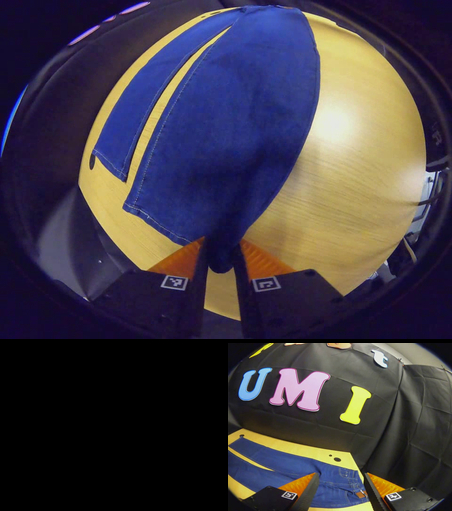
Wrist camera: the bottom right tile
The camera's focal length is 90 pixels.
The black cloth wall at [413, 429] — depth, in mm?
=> That's 601 mm.
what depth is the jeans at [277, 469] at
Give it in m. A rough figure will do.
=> Maybe 0.34 m.
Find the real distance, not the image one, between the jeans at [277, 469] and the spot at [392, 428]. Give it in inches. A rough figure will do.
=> I'd say 38 in.
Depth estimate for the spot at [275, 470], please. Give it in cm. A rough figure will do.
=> Maybe 33 cm.
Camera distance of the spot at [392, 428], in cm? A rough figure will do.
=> Close to 77 cm.
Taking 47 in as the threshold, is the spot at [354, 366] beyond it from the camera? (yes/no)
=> no
